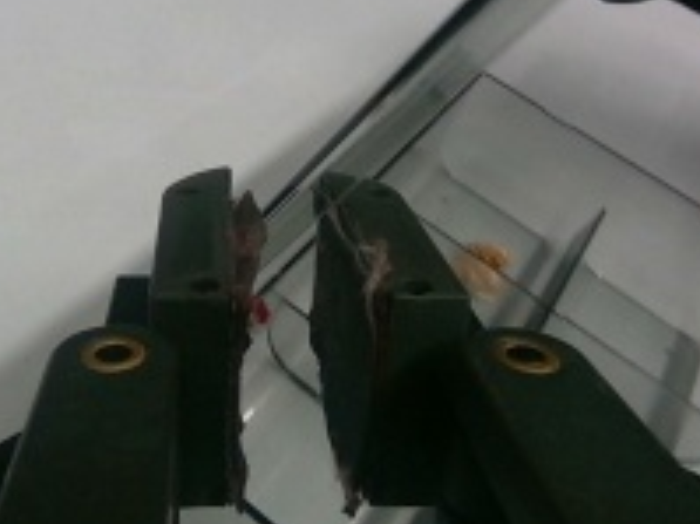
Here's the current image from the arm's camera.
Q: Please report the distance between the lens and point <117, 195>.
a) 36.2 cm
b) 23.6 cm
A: b
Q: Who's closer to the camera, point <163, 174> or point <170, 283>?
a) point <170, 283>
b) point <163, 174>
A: a
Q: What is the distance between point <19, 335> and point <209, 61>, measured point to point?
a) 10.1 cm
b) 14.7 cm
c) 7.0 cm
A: b
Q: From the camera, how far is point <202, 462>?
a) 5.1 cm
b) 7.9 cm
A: b
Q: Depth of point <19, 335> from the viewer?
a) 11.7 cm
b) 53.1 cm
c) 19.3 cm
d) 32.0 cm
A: c
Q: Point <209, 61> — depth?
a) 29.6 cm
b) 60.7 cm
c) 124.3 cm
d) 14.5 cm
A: a
